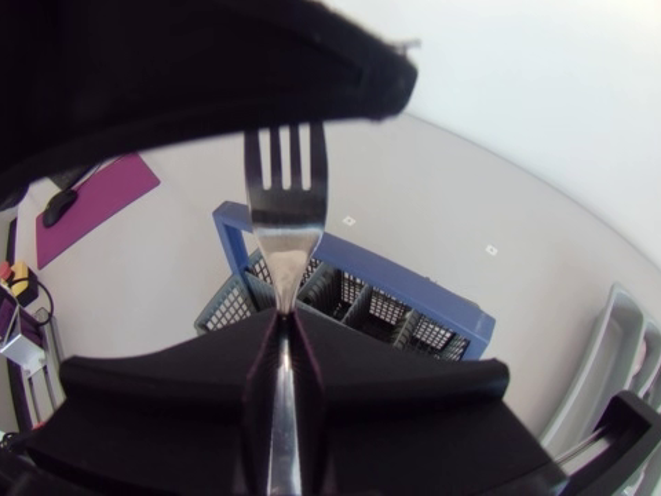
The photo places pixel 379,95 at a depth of 6.5 centimeters.
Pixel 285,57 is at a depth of 5.9 centimeters.
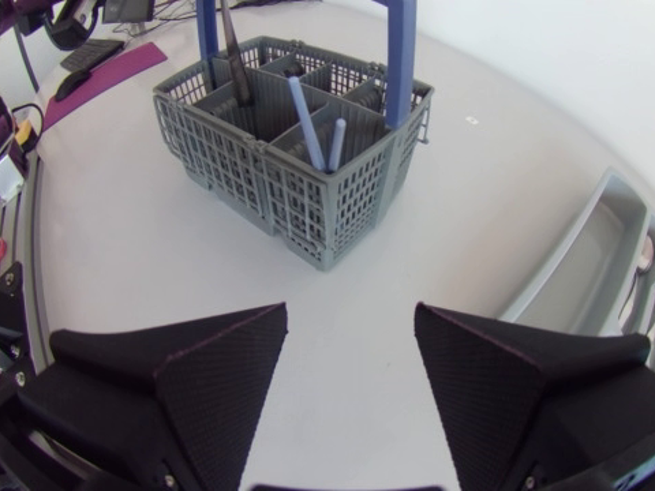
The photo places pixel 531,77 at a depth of 48.3 centimeters.
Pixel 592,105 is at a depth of 39.9 centimeters.
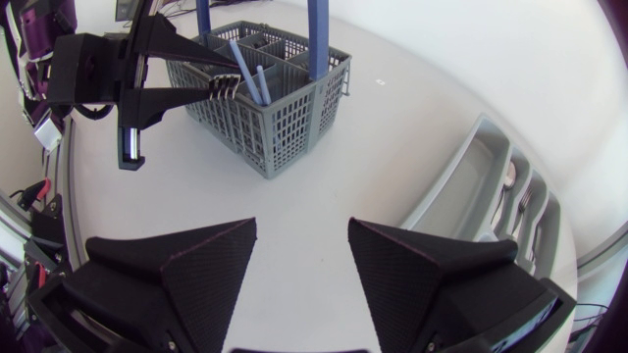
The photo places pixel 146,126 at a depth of 13.5 centimeters.
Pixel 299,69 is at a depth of 21.8 centimeters.
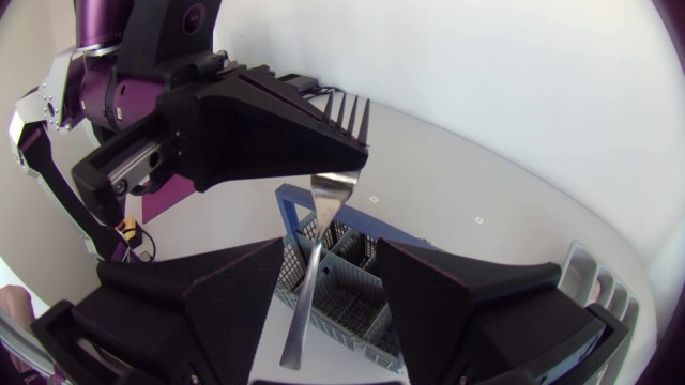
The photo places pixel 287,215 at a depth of 29.1 centimeters.
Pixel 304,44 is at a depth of 105.1 centimeters.
